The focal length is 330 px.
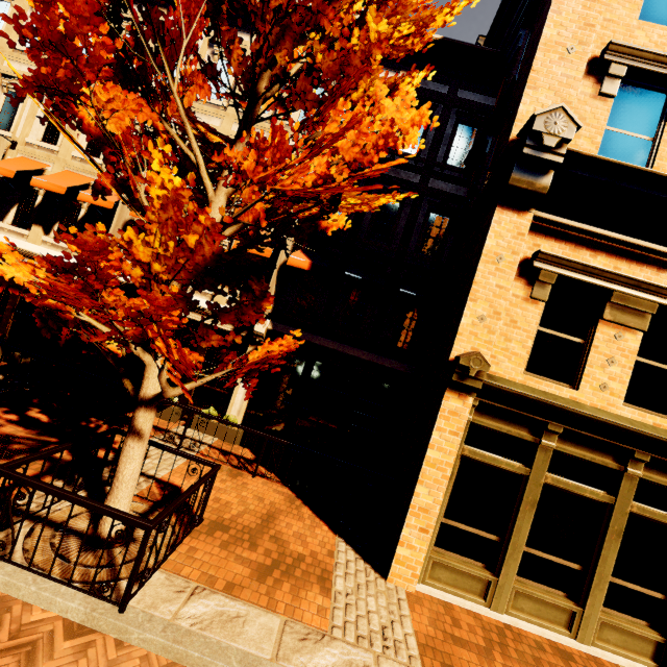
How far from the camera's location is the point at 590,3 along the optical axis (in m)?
6.07

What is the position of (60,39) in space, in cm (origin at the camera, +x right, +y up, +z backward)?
(-232, 251, -284)

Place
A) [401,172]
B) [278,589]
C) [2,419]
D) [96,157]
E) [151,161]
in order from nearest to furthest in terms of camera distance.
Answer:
[151,161]
[278,589]
[2,419]
[401,172]
[96,157]

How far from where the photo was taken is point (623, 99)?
6.32 metres

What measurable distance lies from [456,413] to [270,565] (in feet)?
13.0

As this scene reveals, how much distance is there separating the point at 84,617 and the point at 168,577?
0.95 metres

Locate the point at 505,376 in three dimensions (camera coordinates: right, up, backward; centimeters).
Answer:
(318, -80, -616)

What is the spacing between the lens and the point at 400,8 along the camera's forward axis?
4.29 m

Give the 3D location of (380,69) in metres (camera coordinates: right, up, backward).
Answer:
(0.69, 3.82, -4.82)

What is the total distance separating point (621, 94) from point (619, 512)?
7675 mm

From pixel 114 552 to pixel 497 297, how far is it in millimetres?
7114

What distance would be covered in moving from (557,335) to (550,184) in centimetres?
272

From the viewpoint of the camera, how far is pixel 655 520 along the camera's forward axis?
5867 millimetres

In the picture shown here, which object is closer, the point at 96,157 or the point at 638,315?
the point at 638,315

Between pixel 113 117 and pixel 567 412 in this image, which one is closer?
pixel 113 117

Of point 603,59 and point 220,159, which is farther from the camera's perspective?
point 603,59

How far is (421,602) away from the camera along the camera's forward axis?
559 centimetres

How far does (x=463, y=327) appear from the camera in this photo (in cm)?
600

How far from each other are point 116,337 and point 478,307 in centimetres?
553

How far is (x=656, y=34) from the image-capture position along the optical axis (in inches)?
245

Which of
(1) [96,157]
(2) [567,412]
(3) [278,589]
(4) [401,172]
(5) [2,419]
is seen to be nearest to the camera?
(3) [278,589]

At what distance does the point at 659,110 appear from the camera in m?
6.27

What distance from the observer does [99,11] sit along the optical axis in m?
4.02
